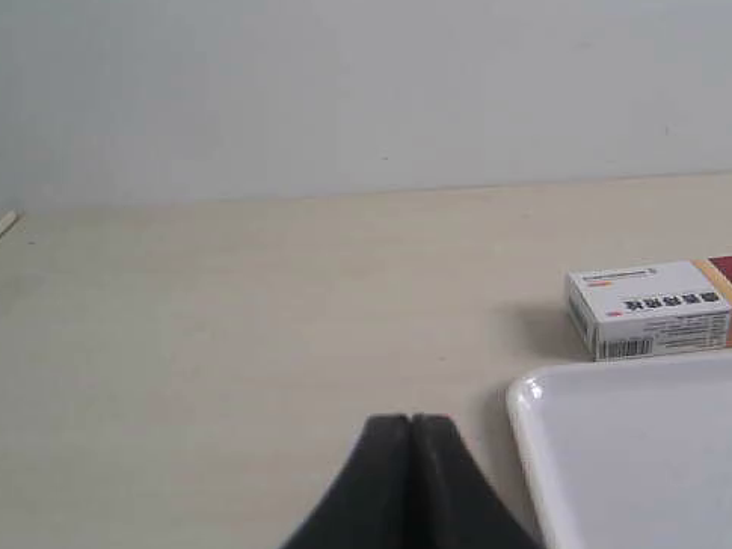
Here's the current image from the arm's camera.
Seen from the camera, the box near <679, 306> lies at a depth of 42.9 cm.
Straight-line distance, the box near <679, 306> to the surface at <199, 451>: 28.6 cm.
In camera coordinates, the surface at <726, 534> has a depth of 32.5 cm.
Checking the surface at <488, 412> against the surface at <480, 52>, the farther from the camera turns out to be the surface at <480, 52>.
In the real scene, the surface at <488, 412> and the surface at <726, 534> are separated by 13.2 cm, point to point.
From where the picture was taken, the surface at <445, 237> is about 60.2 cm away.
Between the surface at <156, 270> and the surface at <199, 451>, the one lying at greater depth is the surface at <156, 270>.
